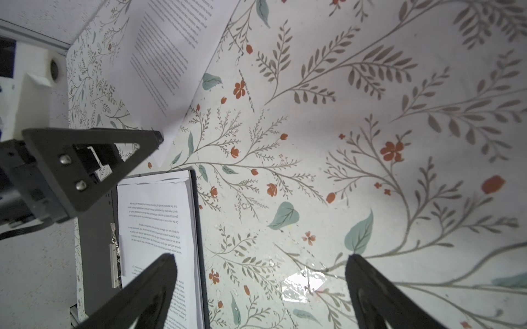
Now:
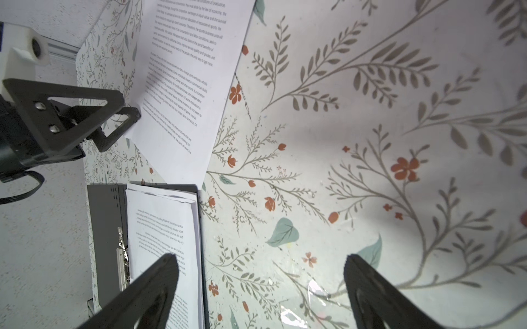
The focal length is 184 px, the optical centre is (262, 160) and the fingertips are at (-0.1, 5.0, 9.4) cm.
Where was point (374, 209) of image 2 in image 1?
[366, 187]
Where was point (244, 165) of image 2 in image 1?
[247, 155]
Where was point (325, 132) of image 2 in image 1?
[323, 122]
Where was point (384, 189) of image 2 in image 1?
[375, 169]
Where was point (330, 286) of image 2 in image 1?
[328, 261]
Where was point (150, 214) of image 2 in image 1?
[143, 204]
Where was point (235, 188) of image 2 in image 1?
[237, 177]
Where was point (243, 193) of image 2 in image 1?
[246, 182]
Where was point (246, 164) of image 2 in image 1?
[249, 154]
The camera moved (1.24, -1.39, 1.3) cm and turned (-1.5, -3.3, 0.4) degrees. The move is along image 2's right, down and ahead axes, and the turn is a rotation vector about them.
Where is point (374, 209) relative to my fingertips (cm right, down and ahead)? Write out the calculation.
Same point in image 1: (366, 187)
Lens distortion: small
Without the rotation = (366, 187) rotated by (1.5, 3.3, -0.4) degrees = (380, 182)
Parallax in y = 182 − 209 = -27 px
Pixels from centre = 182 − 160 = 22 px
Depth = (focal length × move down − pixels from centre × move ahead) / parallax = (184 × (-1.39) − 22 × 1.3) / (-27) = (-255.76 − 28.6) / (-27) = -284.36 / (-27) = 10.5 cm
Right of the camera = (x − centre x) × depth / focal length = (374 − 262) × 10.5 / 184 = 6.4 cm
Down from the camera = (y − centre y) × depth / focal length = (209 − 160) × 10.5 / 184 = 2.8 cm
Offset = (right, down, depth) − fingertips = (6.4, 2.8, 10.5) − (-0.1, 5.0, 9.4) = (6.5, -2.2, 1.1) cm
Between the fingers? no
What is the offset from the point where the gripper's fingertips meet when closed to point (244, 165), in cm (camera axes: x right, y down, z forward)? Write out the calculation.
Same point in image 1: (247, 155)
Lens distortion: small, but non-square pixels can throw off triangulation
Estimated depth ≈ 17.2 cm
Right of the camera = (x − centre x) × depth / focal length = (244 − 262) × 17.2 / 184 = -1.7 cm
Down from the camera = (y − centre y) × depth / focal length = (165 − 160) × 17.2 / 184 = 0.5 cm
Offset = (right, down, depth) − fingertips = (-1.7, 0.5, 17.2) − (-0.1, 5.0, 9.4) = (-1.6, -4.5, 7.8) cm
Between the fingers? no
